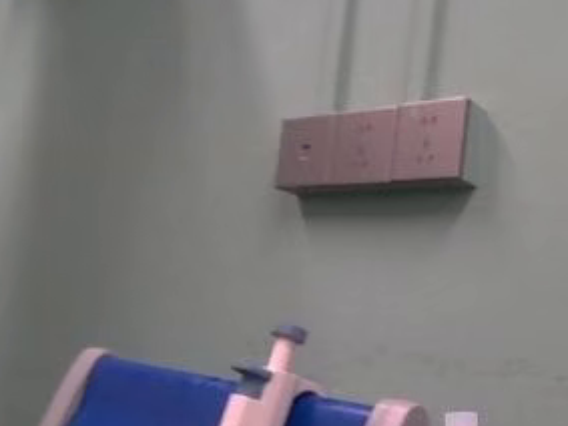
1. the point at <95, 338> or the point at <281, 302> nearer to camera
the point at <281, 302>
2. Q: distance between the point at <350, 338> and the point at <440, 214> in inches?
6.9 in
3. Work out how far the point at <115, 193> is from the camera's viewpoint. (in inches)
50.1 in
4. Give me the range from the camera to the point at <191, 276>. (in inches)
43.6 in
